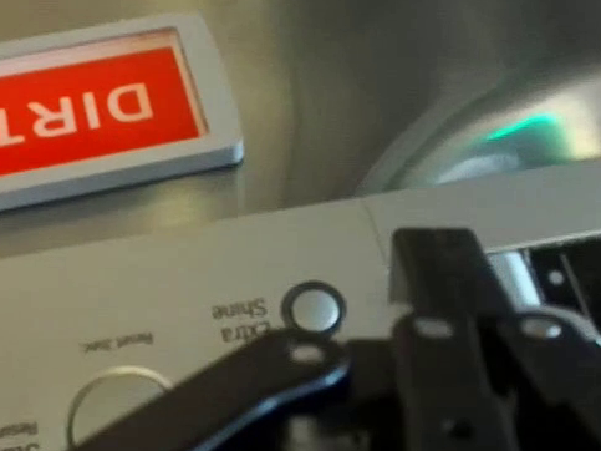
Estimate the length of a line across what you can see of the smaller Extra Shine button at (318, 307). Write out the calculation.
True size ≈ 1.3 cm
Edge pixels: (283, 298), (345, 314)
Size in the image = √((345 − 283)² + (314 − 298)²) = 64 px
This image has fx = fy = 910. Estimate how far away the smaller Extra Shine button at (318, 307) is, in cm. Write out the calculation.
Distance = focal length × true size ÷ size in the image = 910 × 1.3 ÷ 64 = 18.5 cm
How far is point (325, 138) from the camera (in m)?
0.23
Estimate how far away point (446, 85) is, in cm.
24.6
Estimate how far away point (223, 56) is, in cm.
25.0
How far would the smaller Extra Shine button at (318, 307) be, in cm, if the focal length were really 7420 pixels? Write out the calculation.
Distance = focal length × true size ÷ size in the image = 7420 × 1.3 ÷ 64 = 150.7 cm
